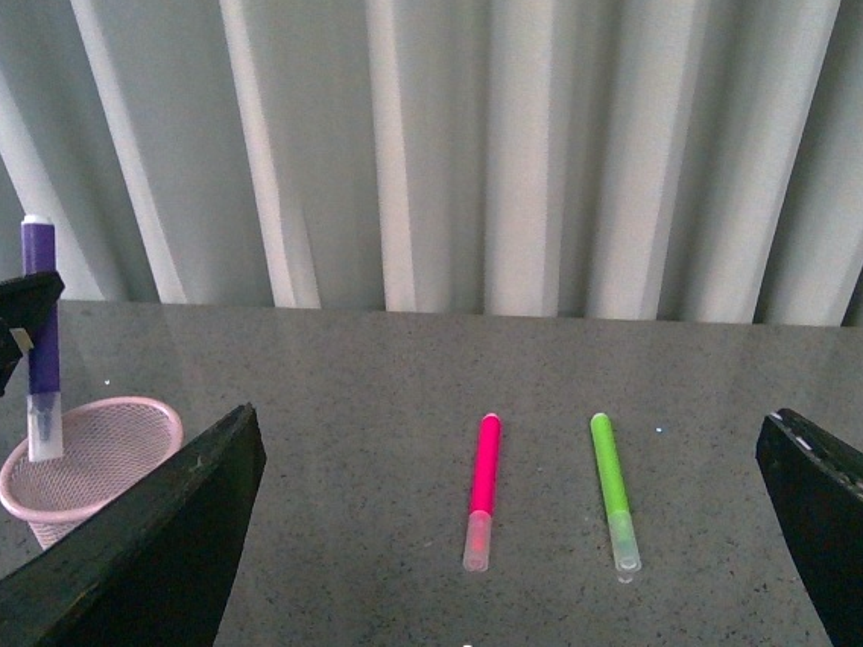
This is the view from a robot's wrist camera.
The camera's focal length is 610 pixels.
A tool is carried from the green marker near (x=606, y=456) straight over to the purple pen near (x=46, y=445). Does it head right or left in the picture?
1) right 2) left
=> 2
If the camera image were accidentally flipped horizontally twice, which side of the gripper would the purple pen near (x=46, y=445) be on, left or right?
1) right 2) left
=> 2
